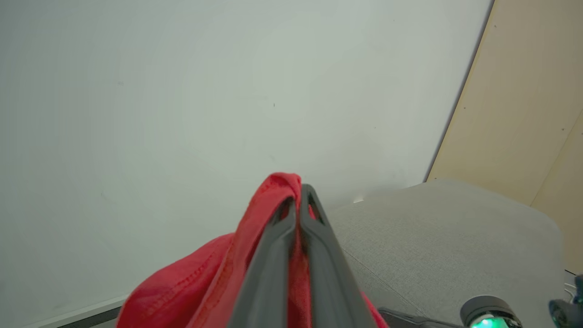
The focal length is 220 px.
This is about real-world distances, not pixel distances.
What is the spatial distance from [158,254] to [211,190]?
0.219 meters

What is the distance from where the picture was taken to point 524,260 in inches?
20.49

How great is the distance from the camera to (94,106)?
1.329 ft

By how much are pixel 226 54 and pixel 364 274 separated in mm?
592

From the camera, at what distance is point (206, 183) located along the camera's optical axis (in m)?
0.602

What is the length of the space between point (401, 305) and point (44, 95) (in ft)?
2.466

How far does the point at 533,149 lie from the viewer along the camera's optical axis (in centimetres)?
96.6

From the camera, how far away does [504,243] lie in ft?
1.919

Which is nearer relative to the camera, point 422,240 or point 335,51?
point 422,240

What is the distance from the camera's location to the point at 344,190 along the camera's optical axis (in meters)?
1.018

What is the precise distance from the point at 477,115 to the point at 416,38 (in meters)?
0.569

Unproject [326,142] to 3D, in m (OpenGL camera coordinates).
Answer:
(0.131, 0.116, -0.838)

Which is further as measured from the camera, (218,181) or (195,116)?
(218,181)

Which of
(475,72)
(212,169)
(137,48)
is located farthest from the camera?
(475,72)

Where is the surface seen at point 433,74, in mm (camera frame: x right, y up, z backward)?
(718, 502, -1111)

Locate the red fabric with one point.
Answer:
(205, 282)

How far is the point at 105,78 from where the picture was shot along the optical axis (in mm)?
402

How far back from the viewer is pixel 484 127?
1126 mm
